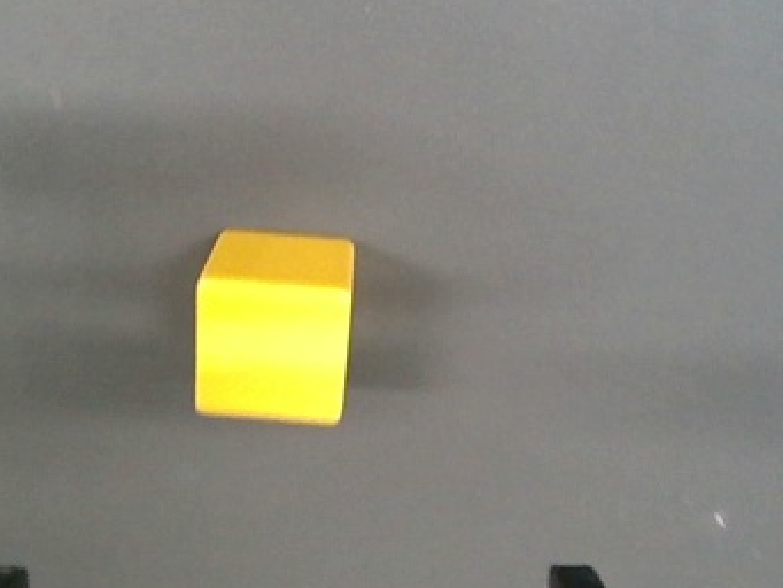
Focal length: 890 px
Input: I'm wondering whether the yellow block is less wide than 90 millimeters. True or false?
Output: True
